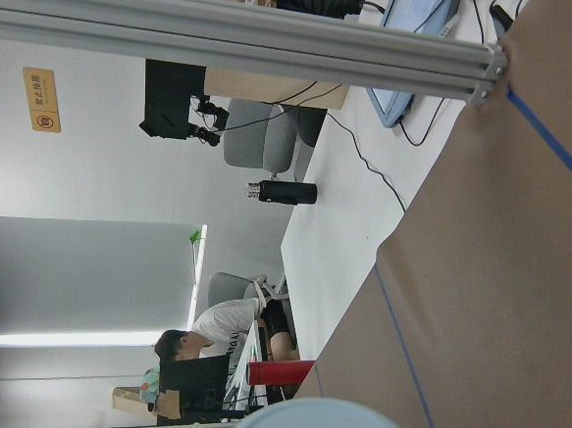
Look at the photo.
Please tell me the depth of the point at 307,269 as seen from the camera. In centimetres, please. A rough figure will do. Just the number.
152
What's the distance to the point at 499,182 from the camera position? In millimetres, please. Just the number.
552
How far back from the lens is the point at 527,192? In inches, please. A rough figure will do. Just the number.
20
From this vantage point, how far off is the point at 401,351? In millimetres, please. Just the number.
746
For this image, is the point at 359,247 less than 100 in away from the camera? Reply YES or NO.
YES
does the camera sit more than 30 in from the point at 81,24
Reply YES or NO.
NO
